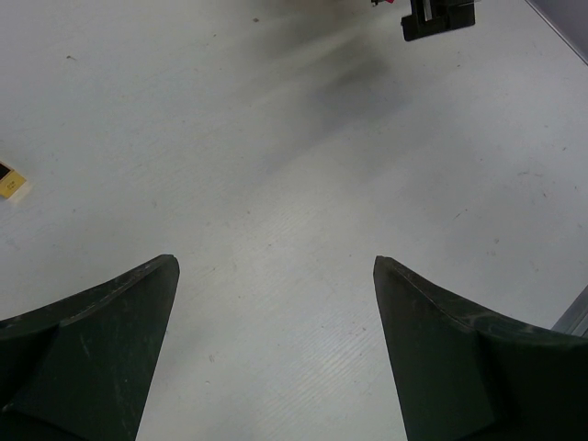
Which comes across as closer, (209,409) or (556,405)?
(556,405)

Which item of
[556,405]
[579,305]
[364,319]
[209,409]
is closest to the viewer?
[556,405]

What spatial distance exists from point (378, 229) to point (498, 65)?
30.9 cm

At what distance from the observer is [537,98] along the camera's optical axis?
1.571 feet

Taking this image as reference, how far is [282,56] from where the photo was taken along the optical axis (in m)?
0.416

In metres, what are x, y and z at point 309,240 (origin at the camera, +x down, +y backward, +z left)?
(0.016, -0.360, -0.022)

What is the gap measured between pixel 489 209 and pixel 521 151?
0.102m

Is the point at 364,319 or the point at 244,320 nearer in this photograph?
the point at 244,320

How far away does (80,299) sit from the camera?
0.096 meters

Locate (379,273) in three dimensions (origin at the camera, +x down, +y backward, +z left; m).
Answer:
(0.019, -0.142, -0.036)

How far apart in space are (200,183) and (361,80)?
0.756 ft

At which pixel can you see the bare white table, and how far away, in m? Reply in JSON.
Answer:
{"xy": [276, 138], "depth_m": 0.385}

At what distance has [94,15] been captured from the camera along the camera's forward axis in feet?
1.258

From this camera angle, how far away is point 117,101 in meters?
0.361

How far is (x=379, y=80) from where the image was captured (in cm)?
43.5

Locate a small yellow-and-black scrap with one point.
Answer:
(6, 180)

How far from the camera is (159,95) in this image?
0.372 meters

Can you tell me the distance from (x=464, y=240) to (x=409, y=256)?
72mm

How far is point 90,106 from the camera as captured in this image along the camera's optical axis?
0.354 meters
